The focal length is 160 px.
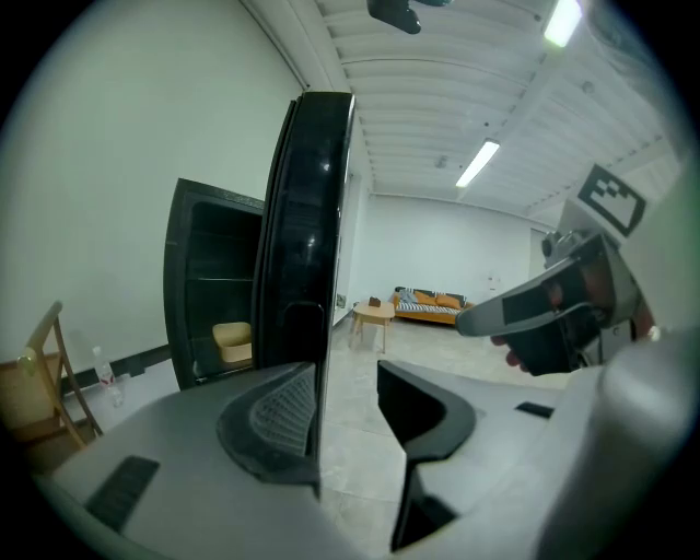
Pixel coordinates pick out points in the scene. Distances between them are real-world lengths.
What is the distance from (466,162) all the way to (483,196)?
4.586 feet

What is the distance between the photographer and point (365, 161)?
2.540 m

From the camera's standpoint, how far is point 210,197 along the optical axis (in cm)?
22.5

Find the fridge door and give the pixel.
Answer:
(312, 219)

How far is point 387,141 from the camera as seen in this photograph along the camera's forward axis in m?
2.067

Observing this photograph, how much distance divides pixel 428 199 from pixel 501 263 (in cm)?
231.3

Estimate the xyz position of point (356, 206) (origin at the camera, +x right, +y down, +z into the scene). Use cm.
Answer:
(13.9, -131.2, 276.5)

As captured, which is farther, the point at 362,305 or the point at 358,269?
the point at 358,269

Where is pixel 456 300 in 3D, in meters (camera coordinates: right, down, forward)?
(2.365, 0.434, 3.216)

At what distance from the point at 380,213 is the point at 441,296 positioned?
7.629 ft

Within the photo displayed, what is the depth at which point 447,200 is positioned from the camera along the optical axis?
320.6 cm

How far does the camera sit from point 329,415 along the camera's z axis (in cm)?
91.4

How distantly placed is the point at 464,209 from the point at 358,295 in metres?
3.210

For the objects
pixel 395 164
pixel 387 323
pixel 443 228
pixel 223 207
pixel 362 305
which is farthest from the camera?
pixel 443 228

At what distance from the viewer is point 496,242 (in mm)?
3078

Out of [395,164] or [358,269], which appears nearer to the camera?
[395,164]

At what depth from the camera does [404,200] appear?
3.520 metres

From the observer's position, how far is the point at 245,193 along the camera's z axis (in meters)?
0.867
